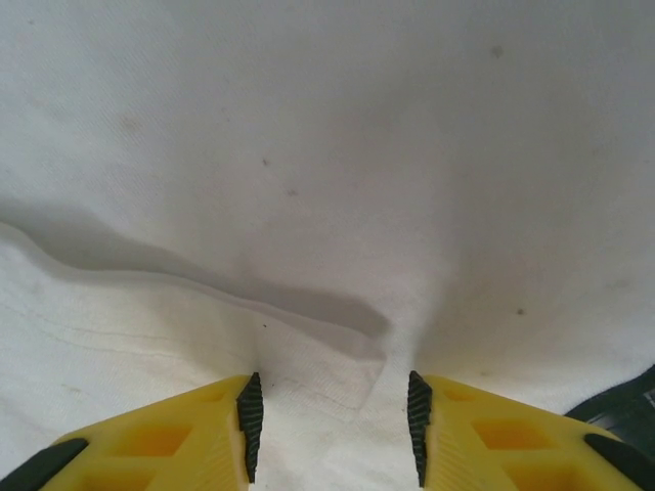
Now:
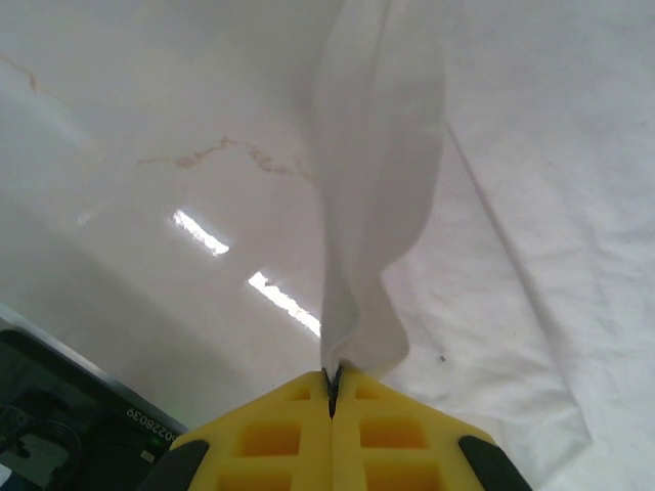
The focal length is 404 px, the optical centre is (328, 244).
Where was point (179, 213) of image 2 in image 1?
out of view
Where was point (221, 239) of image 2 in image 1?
out of view
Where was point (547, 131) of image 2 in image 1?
out of view
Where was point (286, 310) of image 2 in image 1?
out of view
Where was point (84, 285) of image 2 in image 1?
out of view
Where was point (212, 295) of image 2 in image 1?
out of view
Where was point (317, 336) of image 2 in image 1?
out of view
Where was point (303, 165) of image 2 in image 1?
out of view
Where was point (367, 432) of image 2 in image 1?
on the gripper
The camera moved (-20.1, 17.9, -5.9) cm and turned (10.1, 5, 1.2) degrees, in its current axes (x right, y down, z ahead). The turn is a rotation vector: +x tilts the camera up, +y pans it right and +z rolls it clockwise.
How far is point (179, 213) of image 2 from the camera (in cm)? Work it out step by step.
Same point in image 1: out of view, so can't triangulate
Depth ≈ 18.6 cm
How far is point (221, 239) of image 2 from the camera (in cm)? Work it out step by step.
Same point in image 1: out of view, so can't triangulate
Depth ≈ 19.0 cm
